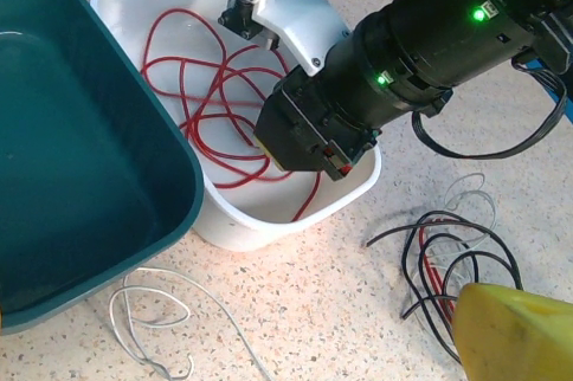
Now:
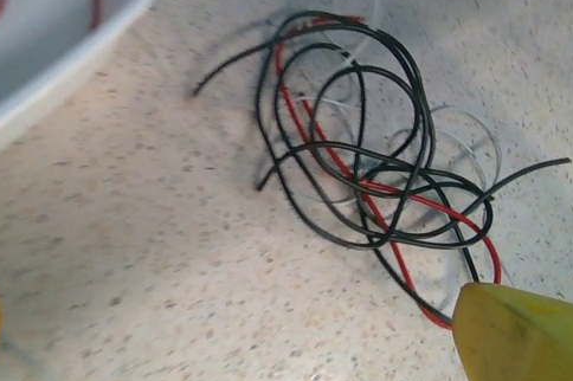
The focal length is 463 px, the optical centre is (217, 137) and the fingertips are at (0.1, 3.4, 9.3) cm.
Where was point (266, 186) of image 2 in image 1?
[407, 318]
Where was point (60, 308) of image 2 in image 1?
[283, 351]
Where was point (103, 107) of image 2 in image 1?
[314, 237]
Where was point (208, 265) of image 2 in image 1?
[369, 357]
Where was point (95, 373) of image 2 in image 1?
out of view
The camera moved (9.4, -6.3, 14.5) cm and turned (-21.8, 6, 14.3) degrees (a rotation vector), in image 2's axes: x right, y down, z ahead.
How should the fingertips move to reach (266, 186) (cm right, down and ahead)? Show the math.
Match in image 1: (407, 318)
Lens distortion: small
Without the rotation = (407, 318) rotated by (21.8, -6, -14.3) degrees = (359, 91)
Disparity in y = 91 − 186 = -95 px
Pixels from centre = 91 − 137 = -46 px
Depth = (focal length × move down − pixels from centre × move ahead) ÷ disparity = (463 × (-6.3) − (-46) × 14.5) ÷ (-95) = (-2916.9 − (-667)) ÷ (-95) = -2249.9 ÷ (-95) = 23.7 cm
Right of the camera = (x − centre x) × depth ÷ focal length = (266 − 217) × 23.7 ÷ 463 = 2.5 cm
Down from the camera = (y − centre y) × depth ÷ focal length = (186 − 137) × 23.7 ÷ 463 = 2.5 cm
From the fingertips = (right, down, depth) − fingertips = (2.5, 2.5, 23.7) − (0.1, 3.4, 9.3) = (2.4, -0.9, 14.4) cm
Between the fingers? no
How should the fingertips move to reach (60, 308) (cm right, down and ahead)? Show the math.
Match in image 1: (283, 351)
Lens distortion: small
Without the rotation = (283, 351) rotated by (21.8, -6, -14.3) degrees = (255, 147)
Disparity in x = 255 − 60 = 195 px
Pixels from centre = 255 − 217 = 38 px
Depth = (focal length × move right − pixels from centre × move ahead) ÷ disparity = (463 × 9.4 − 38 × 14.5) ÷ 195 = (4352.2 − 551) ÷ 195 = 3801.2 ÷ 195 = 19.5 cm
Right of the camera = (x − centre x) × depth ÷ focal length = (60 − 217) × 19.5 ÷ 463 = -6.6 cm
Down from the camera = (y − centre y) × depth ÷ focal length = (308 − 137) × 19.5 ÷ 463 = 7.2 cm
From the fingertips = (right, down, depth) − fingertips = (-6.6, 7.2, 19.5) − (0.1, 3.4, 9.3) = (-6.7, 3.8, 10.2) cm
Between the fingers? no
